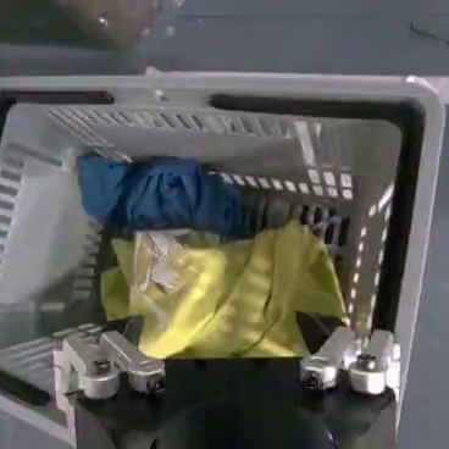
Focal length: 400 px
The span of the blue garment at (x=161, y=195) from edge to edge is 3.4 in.
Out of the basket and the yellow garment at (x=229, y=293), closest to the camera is the basket.
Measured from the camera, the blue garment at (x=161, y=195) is 18.7 in away.
